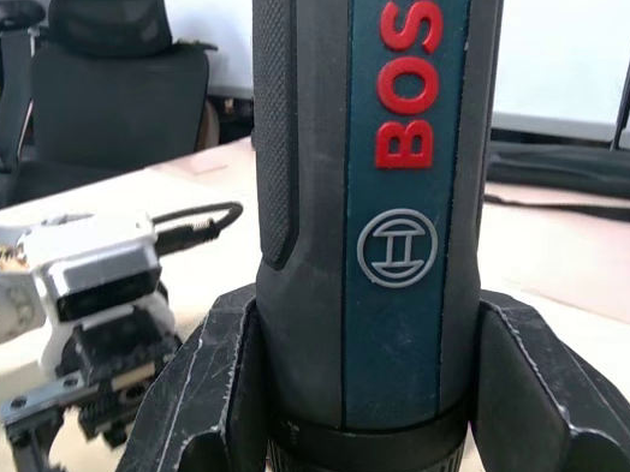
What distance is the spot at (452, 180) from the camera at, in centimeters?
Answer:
The spot at (452, 180) has a depth from the camera of 7 cm.
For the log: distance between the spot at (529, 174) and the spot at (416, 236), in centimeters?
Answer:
Measured point to point, the spot at (529, 174) and the spot at (416, 236) are 54 cm apart.
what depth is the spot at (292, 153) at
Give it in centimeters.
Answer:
The camera is separated from the spot at (292, 153) by 7 cm.
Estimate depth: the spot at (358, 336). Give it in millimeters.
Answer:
From the viewpoint of this photo, the spot at (358, 336) is 68 mm away.
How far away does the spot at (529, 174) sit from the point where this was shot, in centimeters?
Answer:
Seen from the camera, the spot at (529, 174) lies at a depth of 54 cm.
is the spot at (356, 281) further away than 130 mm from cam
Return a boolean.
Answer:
False
